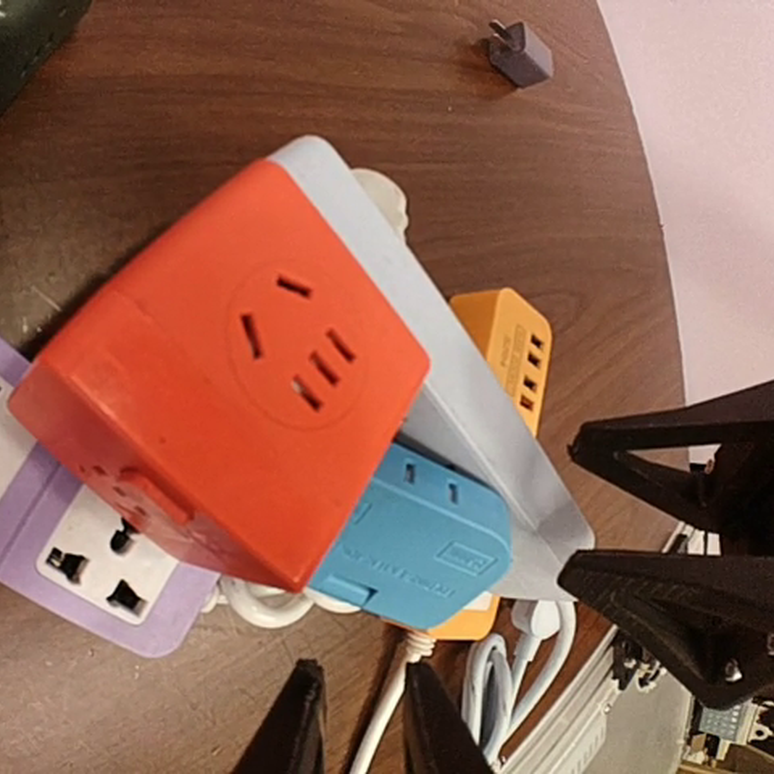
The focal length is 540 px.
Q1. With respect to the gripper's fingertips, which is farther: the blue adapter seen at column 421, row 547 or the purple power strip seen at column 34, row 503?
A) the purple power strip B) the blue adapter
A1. A

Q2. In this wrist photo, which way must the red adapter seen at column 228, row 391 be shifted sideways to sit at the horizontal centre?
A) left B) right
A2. B

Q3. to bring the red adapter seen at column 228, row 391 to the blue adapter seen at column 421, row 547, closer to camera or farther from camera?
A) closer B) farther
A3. B

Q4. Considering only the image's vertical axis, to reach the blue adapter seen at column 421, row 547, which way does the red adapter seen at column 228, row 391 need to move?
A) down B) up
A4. A

